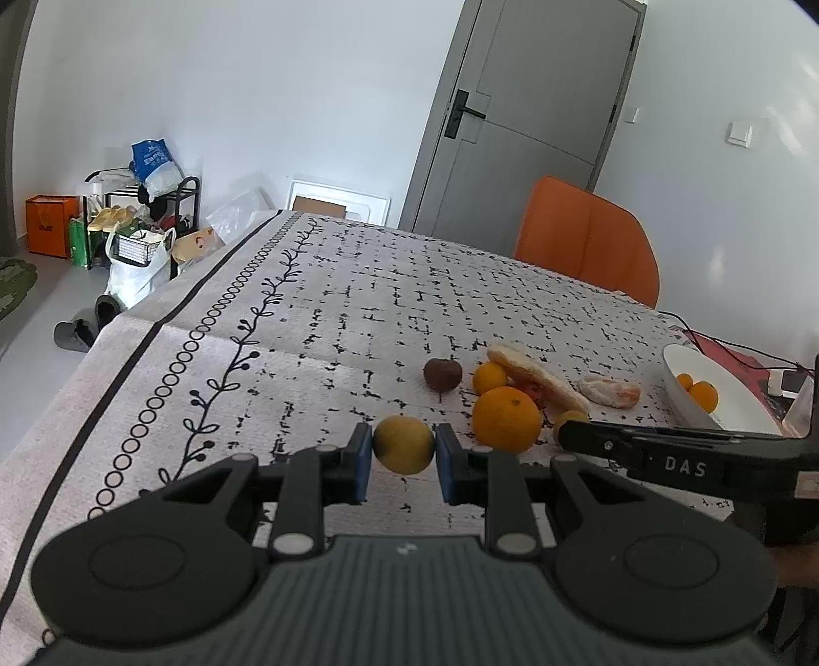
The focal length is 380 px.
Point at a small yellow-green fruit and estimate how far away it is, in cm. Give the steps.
Pixel: (402, 440)
Endpoints: (397, 473), (409, 417)
Span in the image = √((409 − 397)² + (473 − 417)²) = 57 px
Actual span ≈ 2.2 cm
Depth = focal length × actual span / span in the image = 380 × 2.2 / 57 = 14.7 cm
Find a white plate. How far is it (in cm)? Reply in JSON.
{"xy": [697, 366], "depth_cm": 37.5}
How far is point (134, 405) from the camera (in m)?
0.17
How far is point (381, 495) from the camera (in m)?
0.17
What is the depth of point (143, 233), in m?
1.27
